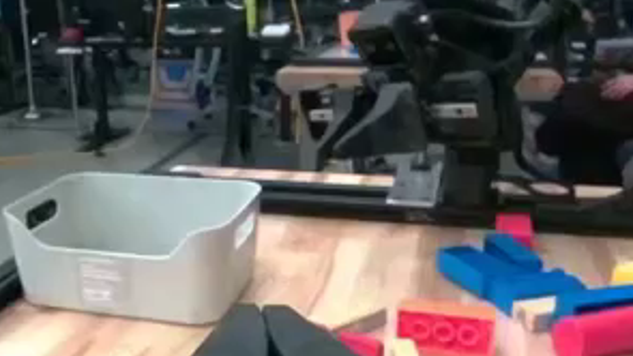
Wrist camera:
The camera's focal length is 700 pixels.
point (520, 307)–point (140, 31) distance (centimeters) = 340.4
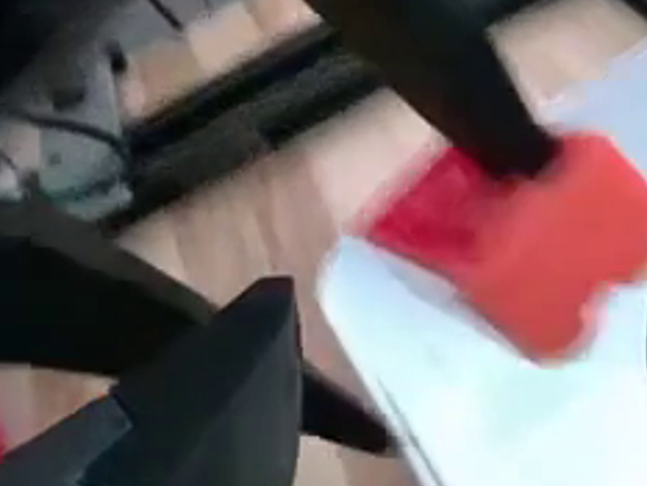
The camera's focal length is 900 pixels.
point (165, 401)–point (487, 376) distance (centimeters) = 28.8
